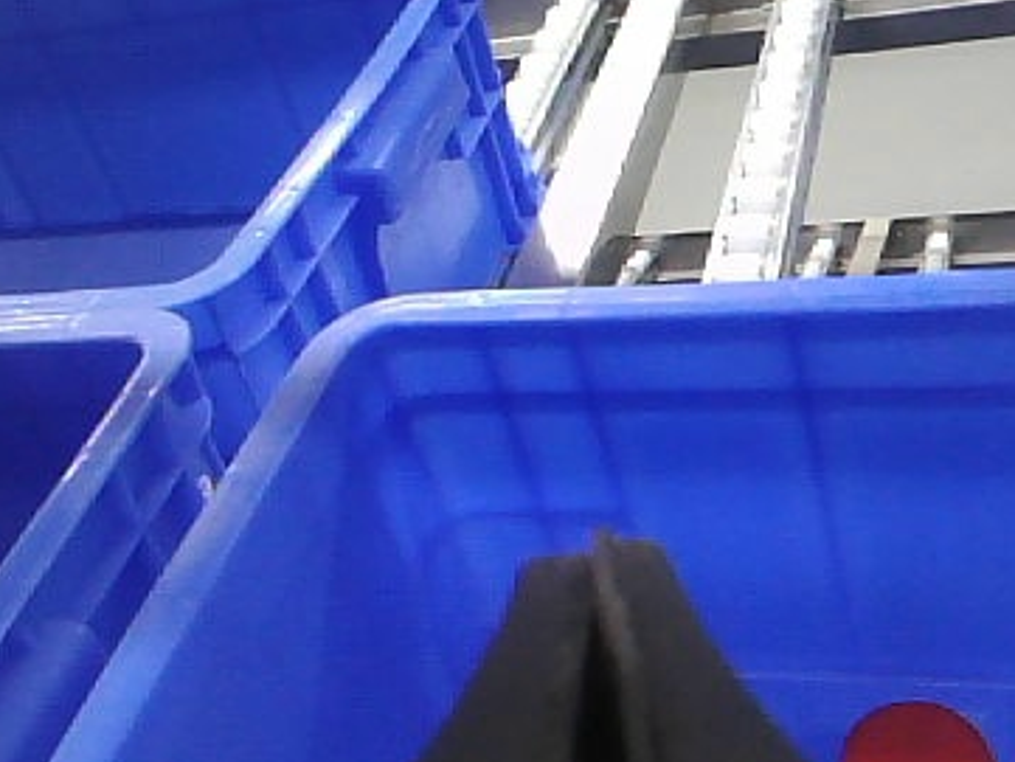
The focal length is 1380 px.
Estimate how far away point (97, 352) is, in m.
0.46
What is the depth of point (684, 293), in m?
0.40
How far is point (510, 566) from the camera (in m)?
0.47
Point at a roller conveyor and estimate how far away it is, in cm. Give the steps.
Location: (777, 111)
Opposite edges: (745, 112), (816, 129)
Size in the image = √((816 - 745)² + (129 - 112)²) = 73 px
Real size ≈ 4.3 cm
Depth = focal length · real size / size in the image = 1380 · 4.3 / 73 = 81.3 cm
